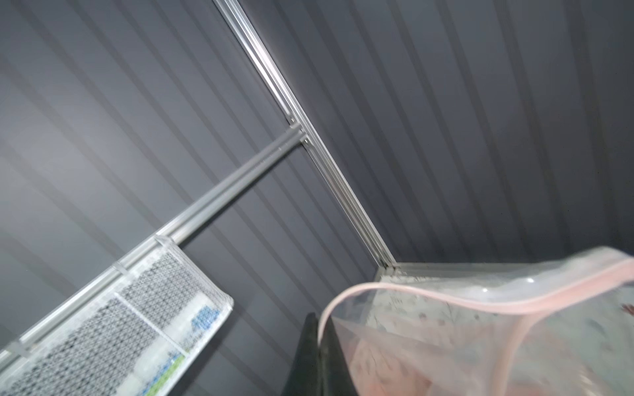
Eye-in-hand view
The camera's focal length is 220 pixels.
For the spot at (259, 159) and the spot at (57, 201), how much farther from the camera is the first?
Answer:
about 18.0 cm
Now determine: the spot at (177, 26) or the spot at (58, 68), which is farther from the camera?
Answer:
the spot at (177, 26)
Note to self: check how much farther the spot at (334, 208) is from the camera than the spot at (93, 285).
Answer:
about 34.9 cm
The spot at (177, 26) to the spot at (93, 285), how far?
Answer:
about 42.1 cm
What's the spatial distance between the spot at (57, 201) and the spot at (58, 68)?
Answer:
about 16.8 cm
